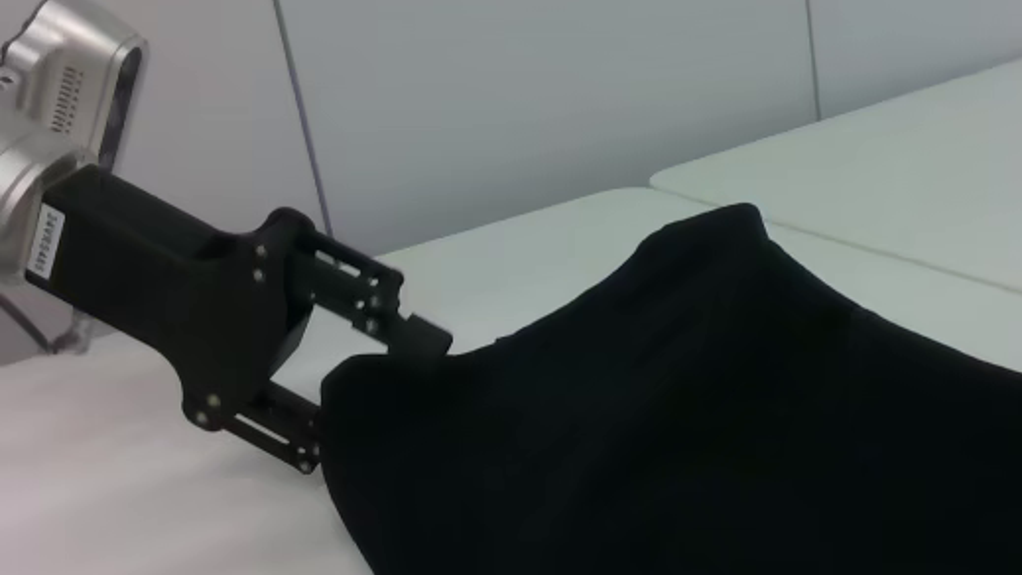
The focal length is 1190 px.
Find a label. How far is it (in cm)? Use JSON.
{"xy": [50, 225], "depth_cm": 42.7}
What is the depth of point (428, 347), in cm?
46.6
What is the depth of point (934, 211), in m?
0.659
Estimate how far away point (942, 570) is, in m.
0.347
